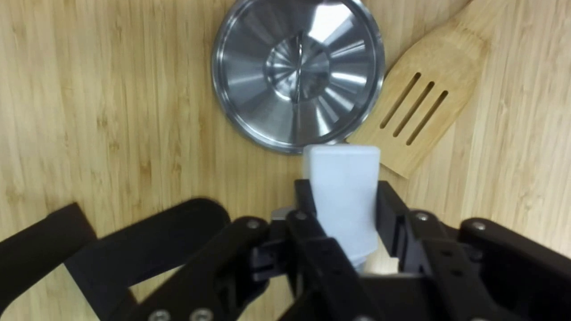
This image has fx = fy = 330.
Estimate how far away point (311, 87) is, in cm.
23.6
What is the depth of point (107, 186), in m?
0.261
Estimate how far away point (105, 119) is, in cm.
25.0
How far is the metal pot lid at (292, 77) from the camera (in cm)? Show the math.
Physical size ~ 12.3 cm
Edges: (211, 77), (384, 77)
Size in pixels = 384 - 211 = 173 px
Distance = focal length * physical size / size in pixels = 330 * 12.3 / 173 = 23.5 cm
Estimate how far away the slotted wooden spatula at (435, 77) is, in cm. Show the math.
Physical size ~ 5.7 cm
Edges: (404, 53), (468, 102)
Size in pixels = sqrt((468 - 404)**2 + (102 - 53)**2) = 81 px
Distance = focal length * physical size / size in pixels = 330 * 5.7 / 81 = 23.2 cm
